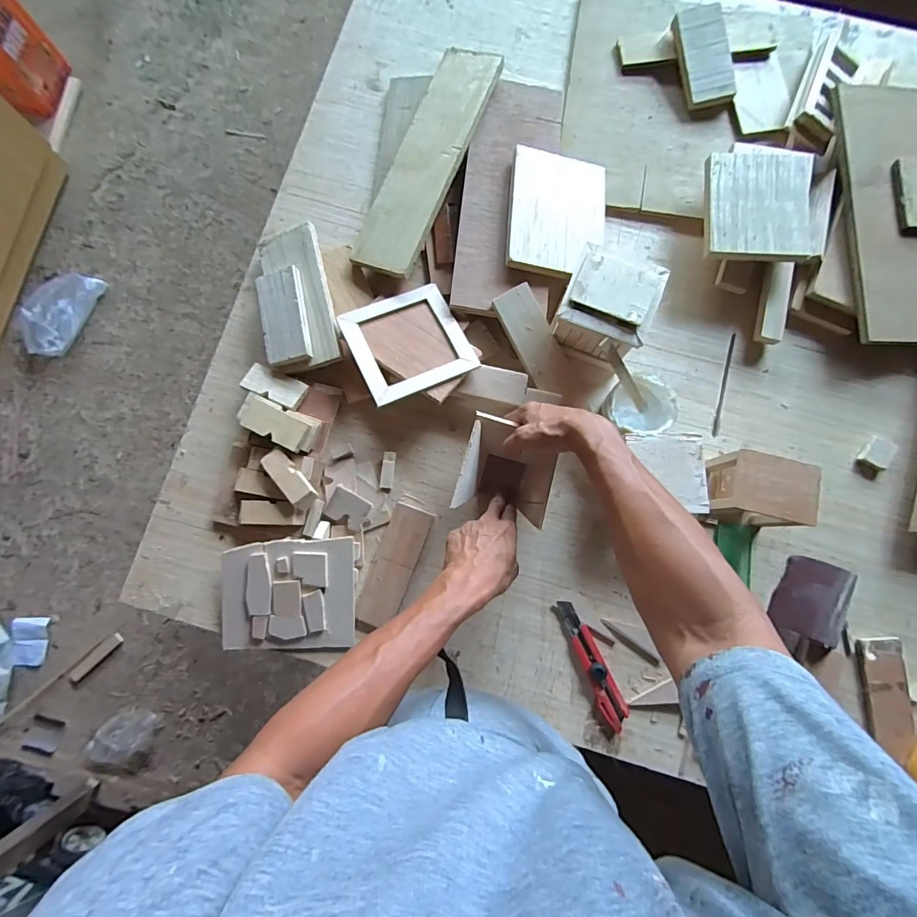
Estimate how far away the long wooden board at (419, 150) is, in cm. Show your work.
Edge pixels: (477, 51), (377, 270)
True size ~ 35.6 cm
Apparent size = sqrt((477 - 377)**2 + (270 - 51)**2) = 241 px
Focal length ~ 430 px
Distance from the camera = focal length * true size / apparent size = 430 * 35.6 / 241 = 63.5 cm
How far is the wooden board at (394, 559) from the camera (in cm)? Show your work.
Edge pixels: (416, 507), (367, 632)
True size ~ 18.2 cm
Apparent size = sqrt((416 - 367)**2 + (632 - 507)**2) = 134 px
Distance from the camera = focal length * true size / apparent size = 430 * 18.2 / 134 = 58.4 cm
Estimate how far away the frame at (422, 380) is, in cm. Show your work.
Edge pixels: (355, 364), (459, 326)
True size ~ 15.1 cm
Apparent size = sqrt((459 - 355)**2 + (364 - 326)**2) = 111 px
Distance from the camera = focal length * true size / apparent size = 430 * 15.1 / 111 = 58.5 cm
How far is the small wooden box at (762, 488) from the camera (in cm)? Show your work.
Edge pixels: (707, 488), (820, 488)
True size ~ 14.5 cm
Apparent size = 820 - 707 = 113 px
Distance from the camera = focal length * true size / apparent size = 430 * 14.5 / 113 = 55.2 cm
